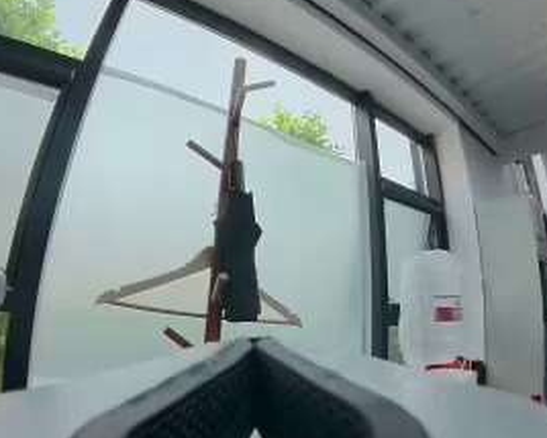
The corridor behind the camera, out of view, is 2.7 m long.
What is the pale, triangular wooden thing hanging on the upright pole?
A clothes hanger

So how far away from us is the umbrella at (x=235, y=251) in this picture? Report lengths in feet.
1.9 ft.

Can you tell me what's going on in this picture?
A wooden coat stand holding a hanger and a dark umbrella stands in front of large frosted windows, with a translucent white container off to the right and the gripper at the bottom.

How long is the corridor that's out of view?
The corridor is 2.7 m long.

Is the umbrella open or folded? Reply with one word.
Folded

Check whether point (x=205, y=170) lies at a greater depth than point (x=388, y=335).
No.

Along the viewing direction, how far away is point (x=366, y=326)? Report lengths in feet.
5.6 ft.

